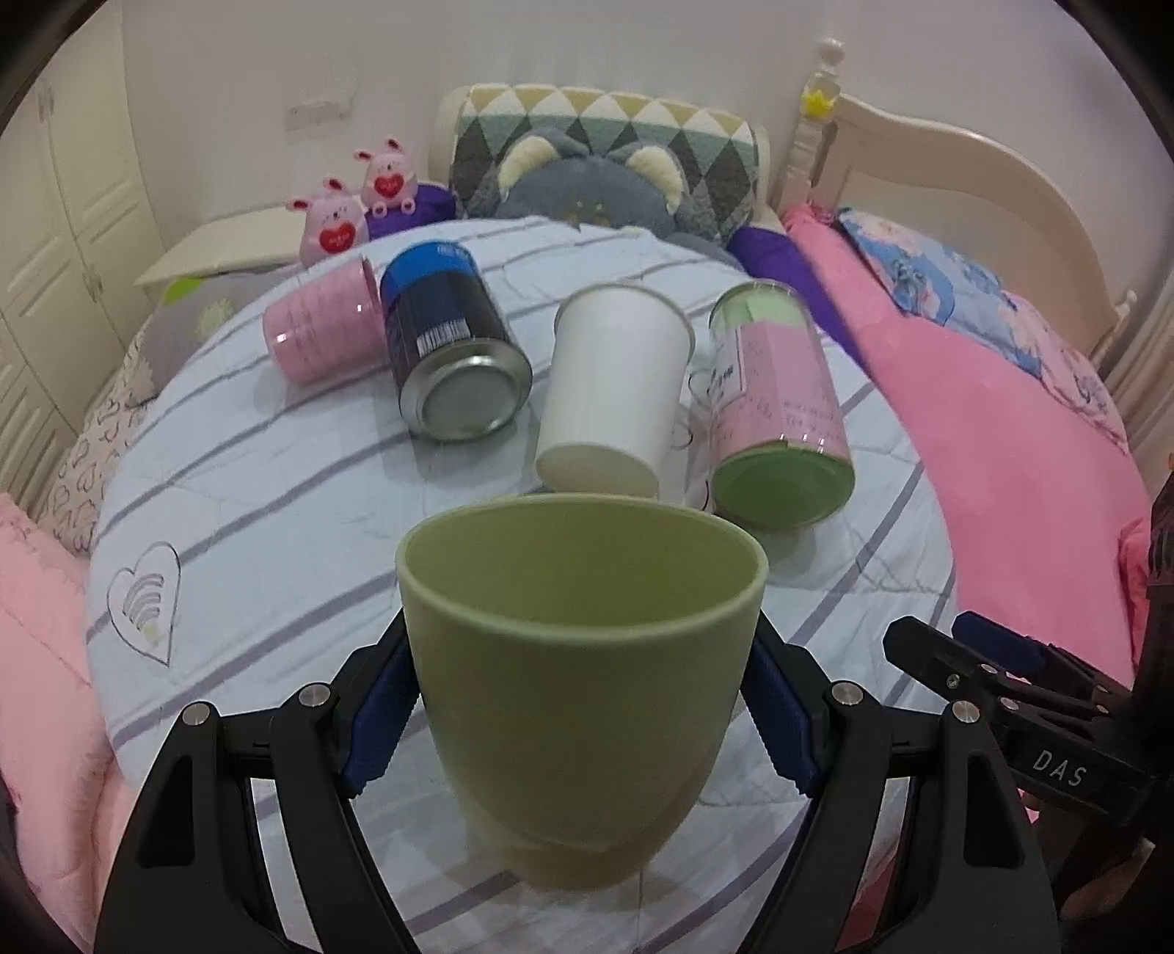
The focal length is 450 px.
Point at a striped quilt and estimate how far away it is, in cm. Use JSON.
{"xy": [258, 508], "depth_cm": 18.7}
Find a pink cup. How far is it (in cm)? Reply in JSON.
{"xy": [323, 329], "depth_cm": 21.0}
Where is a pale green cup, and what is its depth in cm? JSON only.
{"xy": [629, 693], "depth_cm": 6.6}
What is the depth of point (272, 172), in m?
0.928
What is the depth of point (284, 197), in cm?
101.4
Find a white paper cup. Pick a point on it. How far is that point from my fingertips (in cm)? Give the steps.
Where the fingertips would meet: at (576, 600), depth ≈ 13.1 cm
White paper cup: at (621, 339), depth ≈ 18.7 cm
Ahead = object depth − fingertip depth = 18.7 − 13.1 = 5.6 cm
Right of the fingertips ≈ 1.9 cm
Down from the fingertips ≈ -9.6 cm
Straight-line distance = √(ahead² + right² + down²) = √(5.6² + 1.9² + (-9.6)²) = 11.3 cm
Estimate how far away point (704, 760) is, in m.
0.084
